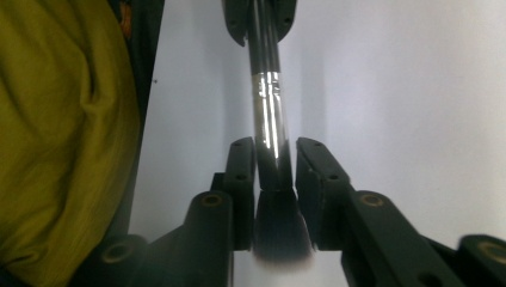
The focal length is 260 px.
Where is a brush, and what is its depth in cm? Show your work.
Location: (282, 243)
Opposite edges: (276, 28), (282, 268)
Size in pixels = √((282 - 276)² + (268 - 28)²) = 240 px
Real size ≈ 8.1 cm
Depth = focal length · real size / size in pixels = 260 · 8.1 / 240 = 8.8 cm
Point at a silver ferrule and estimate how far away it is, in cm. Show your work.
Location: (271, 136)
Opposite edges: (264, 73), (277, 190)
Size in pixels = √((277 - 264)² + (190 - 73)²) = 118 px
Real size ≈ 3.9 cm
Depth = focal length · real size / size in pixels = 260 · 3.9 / 118 = 8.6 cm
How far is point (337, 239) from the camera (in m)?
0.07
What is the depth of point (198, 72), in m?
0.16
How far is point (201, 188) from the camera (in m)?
0.15
